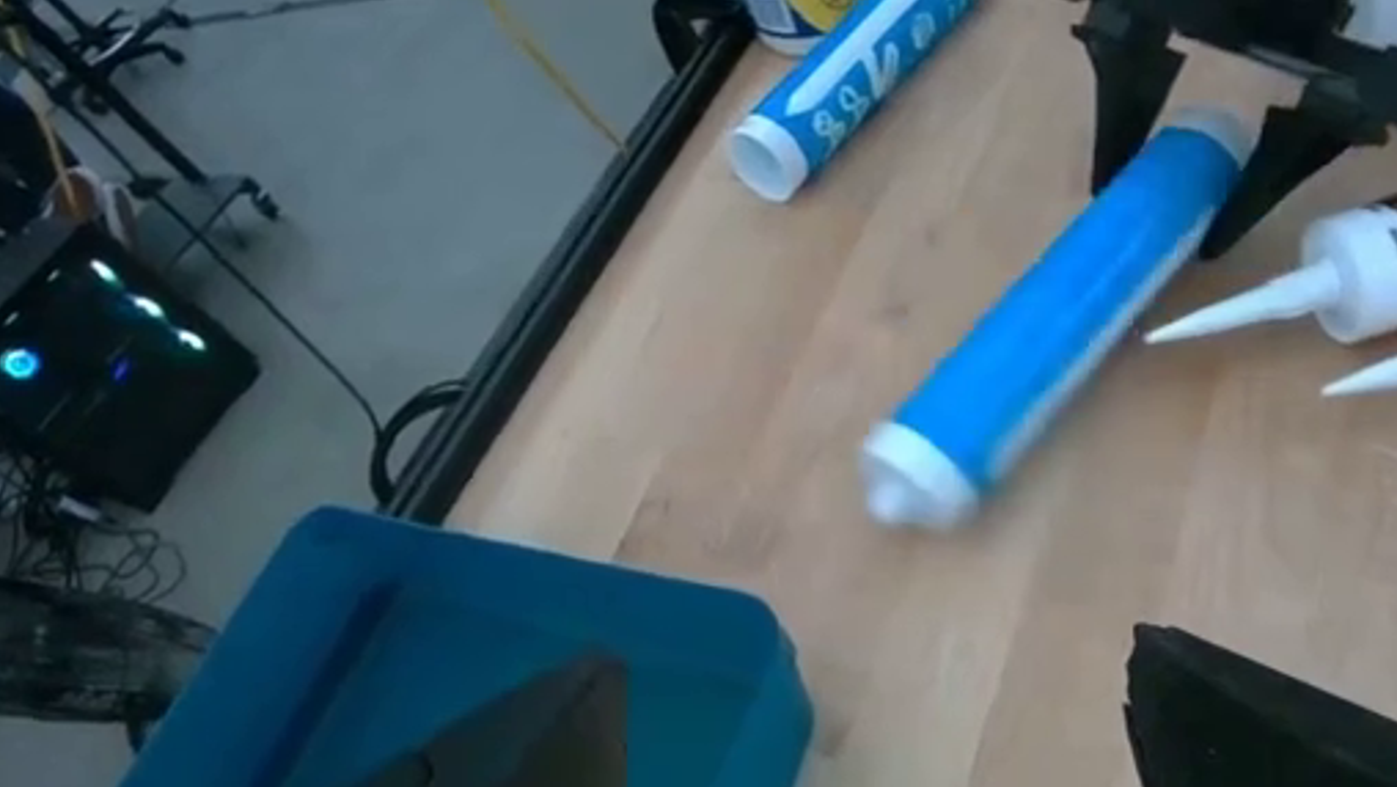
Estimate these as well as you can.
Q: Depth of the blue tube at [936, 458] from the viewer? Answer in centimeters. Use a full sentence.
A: The distance between the lens and the blue tube at [936, 458] is 32.3 cm.
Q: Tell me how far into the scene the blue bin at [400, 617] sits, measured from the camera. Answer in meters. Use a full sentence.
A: The z-distance from the camera to the blue bin at [400, 617] is 0.434 m.
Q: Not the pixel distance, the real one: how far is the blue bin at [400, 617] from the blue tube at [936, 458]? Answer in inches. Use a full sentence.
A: Between the blue bin at [400, 617] and the blue tube at [936, 458], the distance is 10.9 in.
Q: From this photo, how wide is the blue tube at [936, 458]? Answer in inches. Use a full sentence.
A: A grasp on the blue tube at [936, 458] requires a jaw opening of about 1.8 in.
